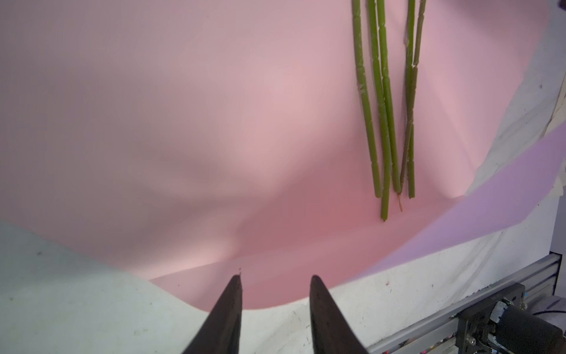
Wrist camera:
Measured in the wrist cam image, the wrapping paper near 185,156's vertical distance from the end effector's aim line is 4.1 cm up.
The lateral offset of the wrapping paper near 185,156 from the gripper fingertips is 5.6 cm to the left.
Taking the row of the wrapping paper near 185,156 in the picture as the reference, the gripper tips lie below it.
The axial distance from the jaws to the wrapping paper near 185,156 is 5.4 cm.
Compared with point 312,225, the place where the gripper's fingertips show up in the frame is lower.
